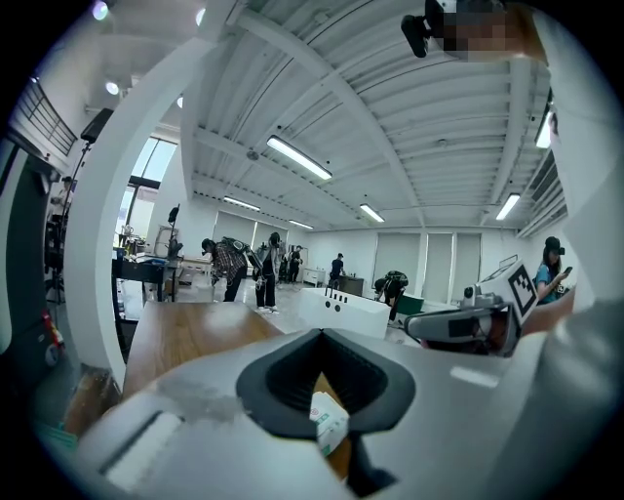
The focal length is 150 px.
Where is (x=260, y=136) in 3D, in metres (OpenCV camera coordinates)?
(-0.891, -1.889, 1.908)

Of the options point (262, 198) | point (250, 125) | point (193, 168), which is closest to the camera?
point (250, 125)

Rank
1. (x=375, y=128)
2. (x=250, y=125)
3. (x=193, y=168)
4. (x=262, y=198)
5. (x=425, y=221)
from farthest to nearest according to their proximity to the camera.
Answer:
(x=262, y=198), (x=425, y=221), (x=193, y=168), (x=250, y=125), (x=375, y=128)

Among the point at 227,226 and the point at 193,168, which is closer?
the point at 193,168

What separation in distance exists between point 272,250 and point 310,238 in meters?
2.989

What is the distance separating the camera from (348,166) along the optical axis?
243.3cm

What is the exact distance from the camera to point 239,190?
383.6 centimetres

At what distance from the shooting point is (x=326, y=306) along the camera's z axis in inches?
92.93

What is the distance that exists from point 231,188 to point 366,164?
360.7 cm

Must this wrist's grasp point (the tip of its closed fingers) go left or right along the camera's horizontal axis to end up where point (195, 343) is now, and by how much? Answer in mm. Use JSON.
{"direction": "left", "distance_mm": 434}

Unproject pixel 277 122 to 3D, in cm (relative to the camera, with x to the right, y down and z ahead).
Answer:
(-49.0, -165.0, 145.3)

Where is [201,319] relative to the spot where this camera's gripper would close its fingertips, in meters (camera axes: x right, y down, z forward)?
(-0.544, 0.252, 0.441)

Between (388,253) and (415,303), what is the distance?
1.744 m

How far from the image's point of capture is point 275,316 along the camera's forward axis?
2553mm

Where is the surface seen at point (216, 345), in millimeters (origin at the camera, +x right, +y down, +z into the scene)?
(-356, 325, 419)

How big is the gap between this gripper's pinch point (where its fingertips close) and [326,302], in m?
2.383

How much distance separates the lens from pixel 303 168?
2.671 metres

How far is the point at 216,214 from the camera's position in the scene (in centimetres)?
447.9

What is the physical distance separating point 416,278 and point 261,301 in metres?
4.242

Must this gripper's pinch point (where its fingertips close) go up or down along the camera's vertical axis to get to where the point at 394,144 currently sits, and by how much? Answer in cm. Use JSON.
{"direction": "up", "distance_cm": 162.2}

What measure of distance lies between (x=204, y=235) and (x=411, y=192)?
6.052 m

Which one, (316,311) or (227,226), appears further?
(227,226)

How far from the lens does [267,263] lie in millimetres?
2647

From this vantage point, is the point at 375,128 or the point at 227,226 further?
the point at 227,226

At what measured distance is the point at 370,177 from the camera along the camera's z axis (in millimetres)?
2606

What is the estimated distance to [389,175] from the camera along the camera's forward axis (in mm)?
2415

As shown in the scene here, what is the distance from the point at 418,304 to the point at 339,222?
12.226 ft
